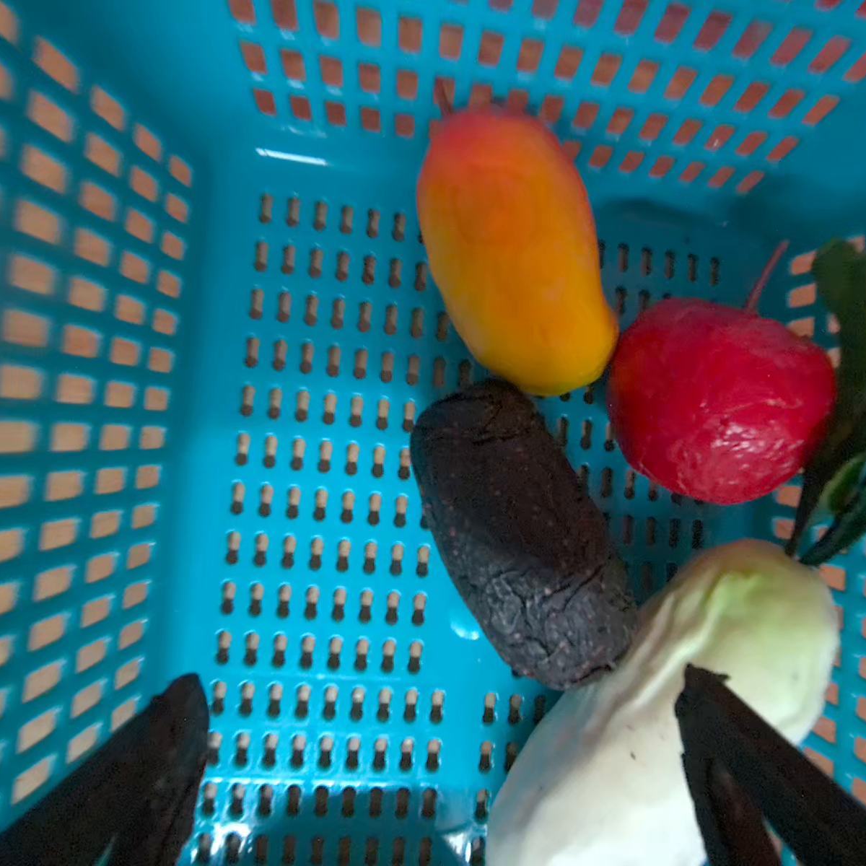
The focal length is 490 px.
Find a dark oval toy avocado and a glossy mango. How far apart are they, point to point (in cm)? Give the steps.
Dark oval toy avocado: at (516, 521), depth ≈ 12.5 cm
Glossy mango: at (506, 221), depth ≈ 12.4 cm
Gap in the image plane ≈ 7.2 cm
Depth gap = 12.5 − 12.4 = 0.1 cm
Straight-line distance = √(gap in the image plane² + depth gap²) = √(7.2² + 0.1²) = 7.2 cm
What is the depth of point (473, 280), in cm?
12.9
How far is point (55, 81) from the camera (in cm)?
10.3
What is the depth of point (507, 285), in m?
0.127
